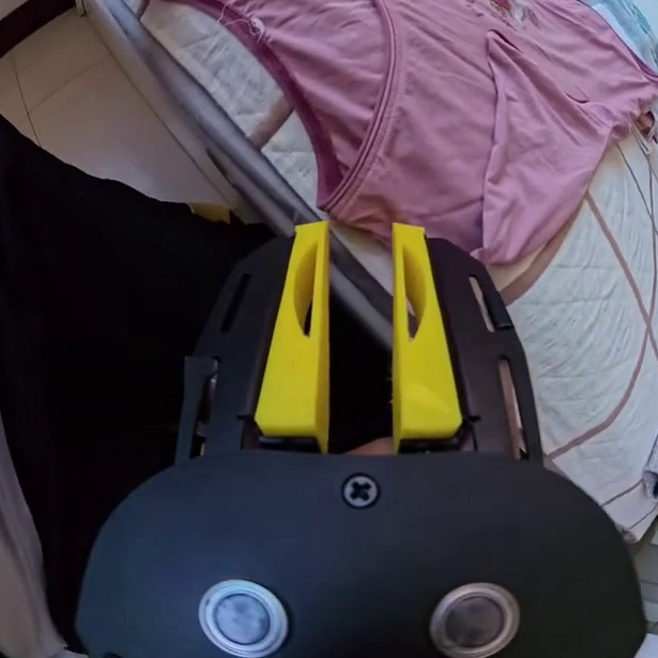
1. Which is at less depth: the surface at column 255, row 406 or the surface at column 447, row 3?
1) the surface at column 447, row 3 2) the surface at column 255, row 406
2
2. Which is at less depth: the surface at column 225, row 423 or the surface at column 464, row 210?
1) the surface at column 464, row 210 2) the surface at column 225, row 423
2
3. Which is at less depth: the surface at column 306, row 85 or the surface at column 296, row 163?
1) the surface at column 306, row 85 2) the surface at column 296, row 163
1
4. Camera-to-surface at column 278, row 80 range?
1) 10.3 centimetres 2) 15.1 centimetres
2
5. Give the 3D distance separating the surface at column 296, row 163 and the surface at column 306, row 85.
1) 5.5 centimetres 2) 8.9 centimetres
1
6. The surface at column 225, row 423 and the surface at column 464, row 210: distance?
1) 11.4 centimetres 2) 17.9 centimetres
2
